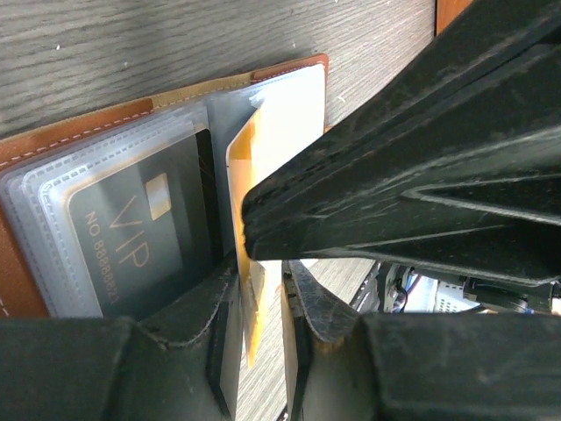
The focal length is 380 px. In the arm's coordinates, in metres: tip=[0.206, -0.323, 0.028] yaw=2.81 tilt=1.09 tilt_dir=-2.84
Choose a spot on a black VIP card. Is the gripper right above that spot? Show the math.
Black VIP card: at (142, 210)
Spot straight below the gripper: (230, 249)
Offset right in the image ≈ -0.054 m
Offset up in the image ≈ 0.034 m
Image right, in the arm's axes = (cos(yaw), sin(yaw)) = (cos(2.81), sin(2.81)) = (-0.946, 0.326)
Image up, in the arm's axes = (-sin(yaw), cos(yaw)) = (-0.326, -0.946)
Move = offset right · image right + offset up · image up = -0.054 · (-0.946, 0.326) + 0.034 · (-0.326, -0.946) = (0.040, -0.050) m
Goal = tip + move = (0.206, -0.323) + (0.040, -0.050) = (0.246, -0.373) m
Length of the move = √(0.040² + (-0.050)²) = 0.064 m
Lined up (within 0.02 m)? 0.064 ≥ 0.02, so no
